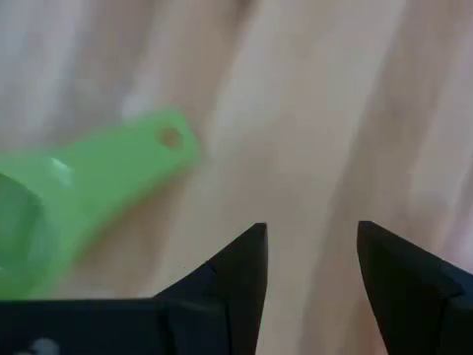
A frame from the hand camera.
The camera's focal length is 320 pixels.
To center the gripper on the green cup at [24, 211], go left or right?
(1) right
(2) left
2
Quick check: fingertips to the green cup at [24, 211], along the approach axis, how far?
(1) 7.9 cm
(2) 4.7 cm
2
